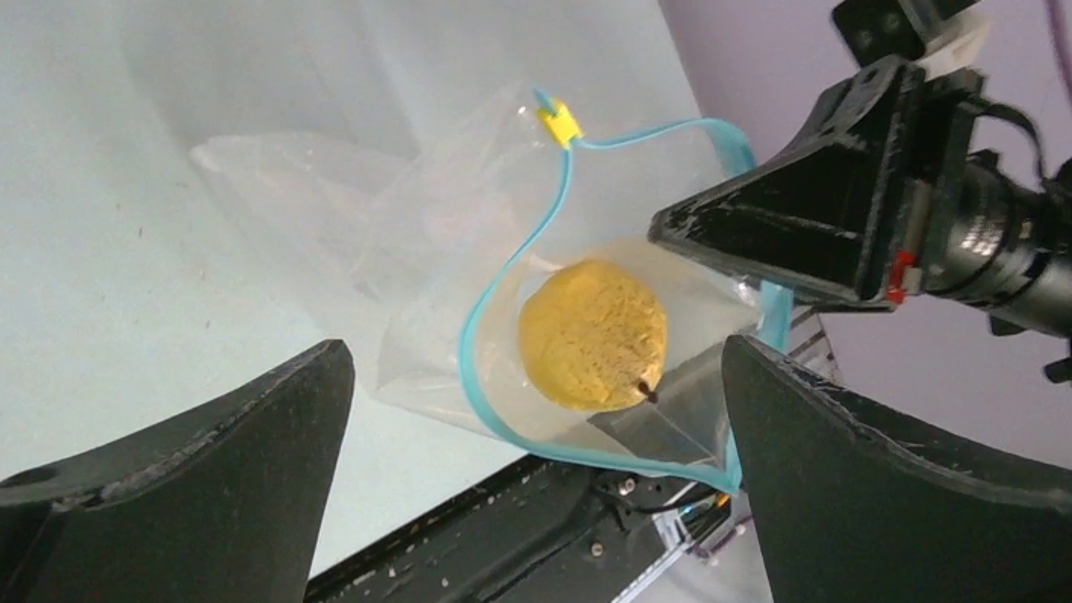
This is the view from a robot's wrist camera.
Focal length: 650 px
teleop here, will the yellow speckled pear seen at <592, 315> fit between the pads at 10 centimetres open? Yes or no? Yes
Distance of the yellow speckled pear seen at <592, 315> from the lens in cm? 28.8
